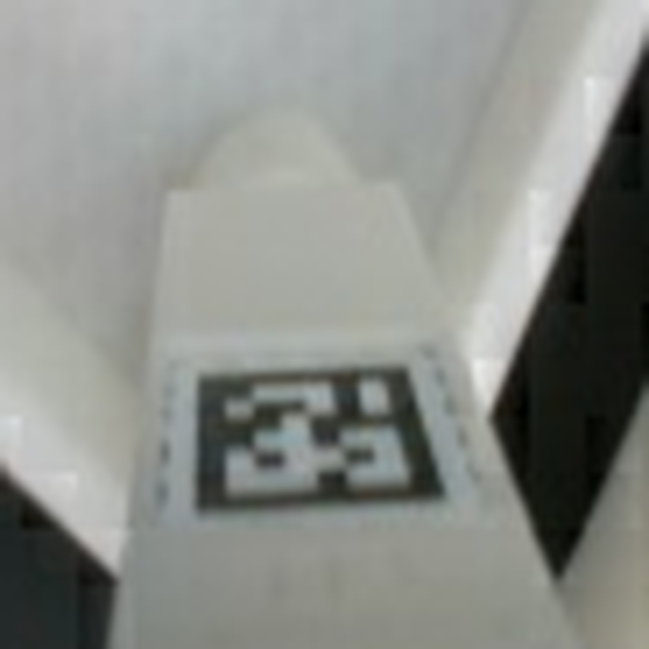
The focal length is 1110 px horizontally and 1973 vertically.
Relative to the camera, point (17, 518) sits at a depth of 18.1cm.
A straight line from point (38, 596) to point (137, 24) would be 5.7cm long.
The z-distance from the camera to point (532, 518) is 19.1cm.
